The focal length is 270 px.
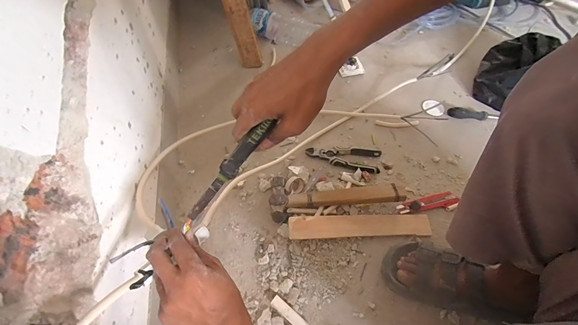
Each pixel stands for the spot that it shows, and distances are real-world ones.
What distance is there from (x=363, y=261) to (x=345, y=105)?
0.439m

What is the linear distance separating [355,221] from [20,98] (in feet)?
1.802

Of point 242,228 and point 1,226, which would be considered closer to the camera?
point 1,226

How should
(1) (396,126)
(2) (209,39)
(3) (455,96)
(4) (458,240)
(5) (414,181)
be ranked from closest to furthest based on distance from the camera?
1. (4) (458,240)
2. (5) (414,181)
3. (1) (396,126)
4. (3) (455,96)
5. (2) (209,39)

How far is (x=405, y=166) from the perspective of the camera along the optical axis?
2.271 ft

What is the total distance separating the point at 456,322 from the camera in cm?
49.9

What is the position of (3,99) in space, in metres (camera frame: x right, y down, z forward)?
(-0.253, -0.056, 0.242)

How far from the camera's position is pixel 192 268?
0.298 meters

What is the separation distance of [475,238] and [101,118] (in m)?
0.561

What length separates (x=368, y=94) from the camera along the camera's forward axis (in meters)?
0.815

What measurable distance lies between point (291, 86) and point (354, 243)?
1.390ft

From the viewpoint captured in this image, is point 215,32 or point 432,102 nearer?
point 432,102

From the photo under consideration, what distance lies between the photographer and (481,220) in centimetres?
36.3

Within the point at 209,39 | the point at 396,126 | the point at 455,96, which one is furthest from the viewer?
the point at 209,39

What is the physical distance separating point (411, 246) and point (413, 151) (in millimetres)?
261

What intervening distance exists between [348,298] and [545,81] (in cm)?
46.4

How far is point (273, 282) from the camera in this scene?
0.543 m

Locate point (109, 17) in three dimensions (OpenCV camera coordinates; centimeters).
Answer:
(-30.9, -25.0, 47.2)

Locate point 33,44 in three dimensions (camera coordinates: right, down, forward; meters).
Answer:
(-0.269, -0.125, 0.289)

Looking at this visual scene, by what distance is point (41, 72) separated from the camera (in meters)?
0.292

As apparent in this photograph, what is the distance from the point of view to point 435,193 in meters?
0.652

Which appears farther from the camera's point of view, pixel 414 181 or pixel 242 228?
pixel 414 181

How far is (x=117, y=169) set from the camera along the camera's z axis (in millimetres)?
414
